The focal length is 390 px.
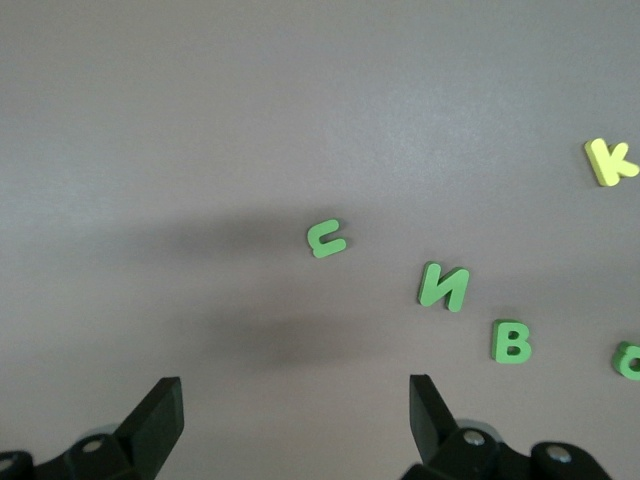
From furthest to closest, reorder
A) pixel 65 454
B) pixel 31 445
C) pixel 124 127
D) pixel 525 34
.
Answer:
pixel 31 445 → pixel 124 127 → pixel 525 34 → pixel 65 454

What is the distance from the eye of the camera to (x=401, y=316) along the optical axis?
0.285 meters

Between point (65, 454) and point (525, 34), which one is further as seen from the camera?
point (525, 34)

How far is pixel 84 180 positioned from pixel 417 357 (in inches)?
10.98

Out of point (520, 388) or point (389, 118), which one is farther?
point (520, 388)

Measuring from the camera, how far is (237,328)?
0.292m

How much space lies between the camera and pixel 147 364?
300 millimetres

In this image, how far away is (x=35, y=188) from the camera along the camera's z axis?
11.21 inches

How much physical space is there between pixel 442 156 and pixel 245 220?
0.146m

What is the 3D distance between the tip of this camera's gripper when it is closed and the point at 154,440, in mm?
59

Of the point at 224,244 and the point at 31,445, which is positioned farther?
the point at 31,445

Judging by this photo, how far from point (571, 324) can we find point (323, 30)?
0.894 ft

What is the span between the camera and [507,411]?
0.956 feet

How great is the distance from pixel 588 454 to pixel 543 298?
0.204 m

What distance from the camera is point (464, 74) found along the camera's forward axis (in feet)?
0.848

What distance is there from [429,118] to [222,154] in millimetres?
146

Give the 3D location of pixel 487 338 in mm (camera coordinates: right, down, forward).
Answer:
(122, 72, 284)

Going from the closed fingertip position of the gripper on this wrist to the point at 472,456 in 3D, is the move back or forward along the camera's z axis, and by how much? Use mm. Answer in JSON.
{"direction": "back", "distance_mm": 67}

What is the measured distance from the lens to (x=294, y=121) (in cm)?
26.9

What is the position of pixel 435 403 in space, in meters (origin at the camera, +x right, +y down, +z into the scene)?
(0.037, 0.052, 0.124)

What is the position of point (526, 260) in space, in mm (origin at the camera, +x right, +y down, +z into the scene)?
(146, 14, 275)

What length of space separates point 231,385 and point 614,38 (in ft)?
1.183

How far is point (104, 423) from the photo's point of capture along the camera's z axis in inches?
12.20

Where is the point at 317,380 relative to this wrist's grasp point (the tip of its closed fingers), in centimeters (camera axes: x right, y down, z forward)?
(0.7, 4.6, 13.1)

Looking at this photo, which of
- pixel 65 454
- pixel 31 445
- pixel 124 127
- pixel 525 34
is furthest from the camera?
pixel 31 445

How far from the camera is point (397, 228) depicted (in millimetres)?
276

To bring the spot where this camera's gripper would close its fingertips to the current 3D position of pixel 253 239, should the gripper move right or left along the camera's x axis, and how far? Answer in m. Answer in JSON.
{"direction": "left", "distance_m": 0.039}
